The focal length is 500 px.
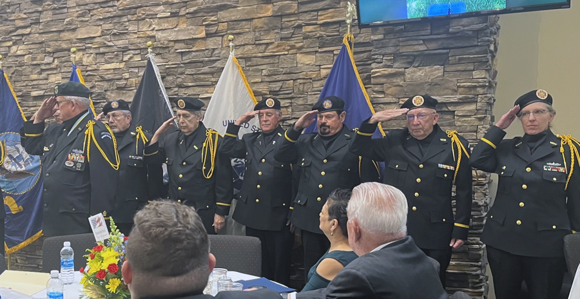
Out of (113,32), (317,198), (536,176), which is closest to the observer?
(536,176)

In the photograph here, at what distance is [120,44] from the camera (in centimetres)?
496

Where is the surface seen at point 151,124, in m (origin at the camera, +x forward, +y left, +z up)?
(4.62, 1.28, 0.23)

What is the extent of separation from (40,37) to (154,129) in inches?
71.4

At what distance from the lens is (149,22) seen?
486 centimetres

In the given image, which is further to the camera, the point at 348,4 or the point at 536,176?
the point at 348,4

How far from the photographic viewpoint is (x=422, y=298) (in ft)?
5.20

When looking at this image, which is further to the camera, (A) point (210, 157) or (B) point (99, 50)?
(B) point (99, 50)

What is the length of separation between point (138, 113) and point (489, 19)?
3093 mm

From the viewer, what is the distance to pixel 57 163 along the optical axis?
361cm

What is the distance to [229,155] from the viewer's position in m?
3.87

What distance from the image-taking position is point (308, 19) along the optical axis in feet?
14.1

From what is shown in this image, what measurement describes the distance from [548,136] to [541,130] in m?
0.05

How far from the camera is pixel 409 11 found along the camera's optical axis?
3.73m

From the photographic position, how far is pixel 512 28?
3.95 meters

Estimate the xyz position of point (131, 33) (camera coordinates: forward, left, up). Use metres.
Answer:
(4.92, 1.55, 1.14)

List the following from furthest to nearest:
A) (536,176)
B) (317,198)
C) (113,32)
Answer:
1. (113,32)
2. (317,198)
3. (536,176)

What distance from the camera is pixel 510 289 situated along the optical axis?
118 inches

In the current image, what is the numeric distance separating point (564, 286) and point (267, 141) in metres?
2.21

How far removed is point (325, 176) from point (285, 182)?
1.39ft

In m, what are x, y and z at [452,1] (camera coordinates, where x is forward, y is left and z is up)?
(3.58, -1.16, 1.06)

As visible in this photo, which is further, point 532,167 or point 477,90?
point 477,90

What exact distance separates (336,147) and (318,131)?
9.3 inches
